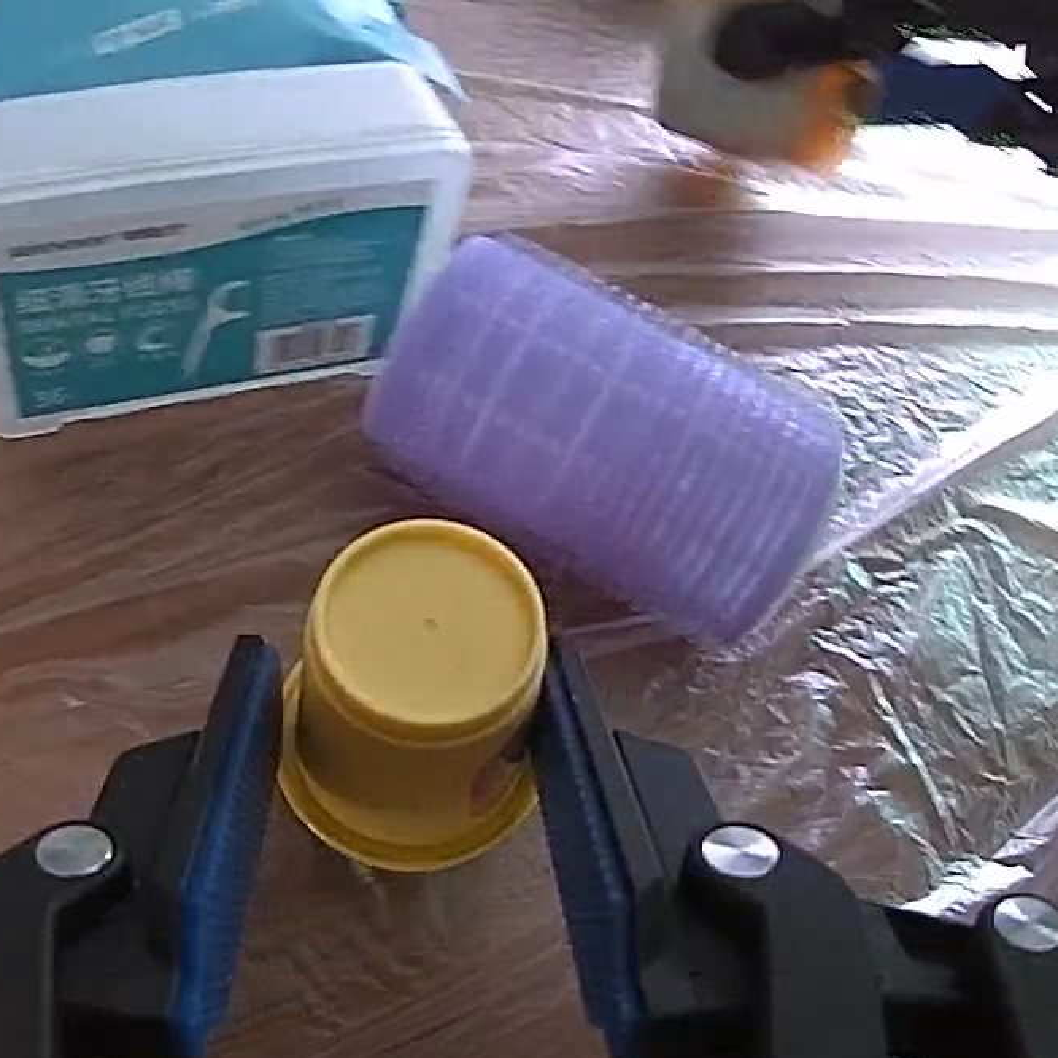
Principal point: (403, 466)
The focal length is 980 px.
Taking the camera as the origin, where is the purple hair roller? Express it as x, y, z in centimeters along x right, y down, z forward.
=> (2.0, -0.5, 13.9)
